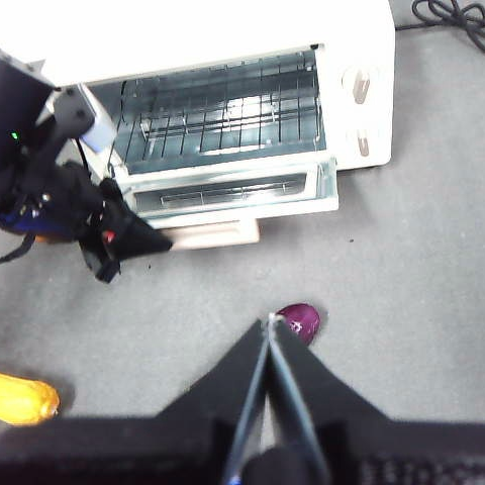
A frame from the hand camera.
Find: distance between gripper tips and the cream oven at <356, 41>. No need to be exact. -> The fingertips are 361 millimetres from the cream oven at <356, 41>.
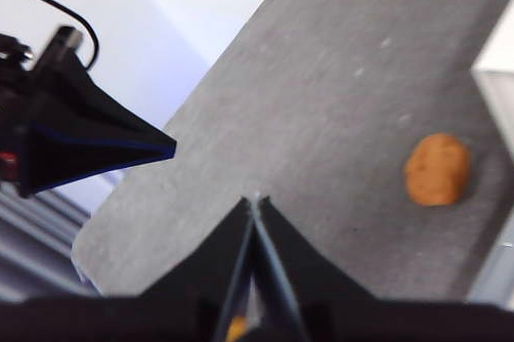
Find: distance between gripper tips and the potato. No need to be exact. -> The fingertips are 418 millimetres from the potato.
